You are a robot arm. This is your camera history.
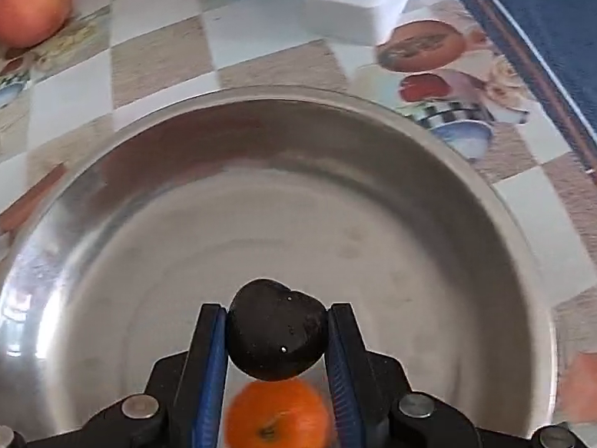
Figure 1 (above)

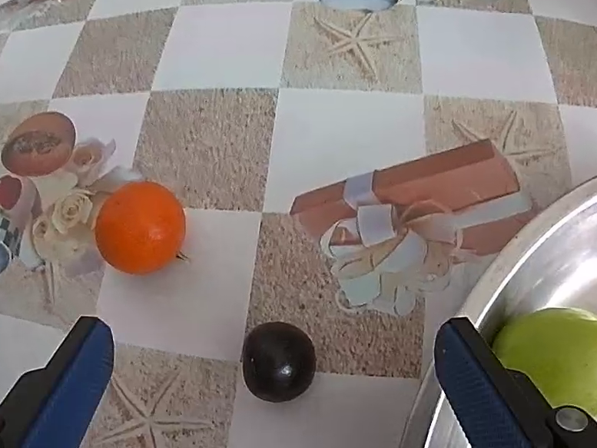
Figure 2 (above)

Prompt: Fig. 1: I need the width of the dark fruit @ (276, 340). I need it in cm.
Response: 2.6 centimeters

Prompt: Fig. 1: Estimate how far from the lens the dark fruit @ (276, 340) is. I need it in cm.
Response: 11.0 centimeters

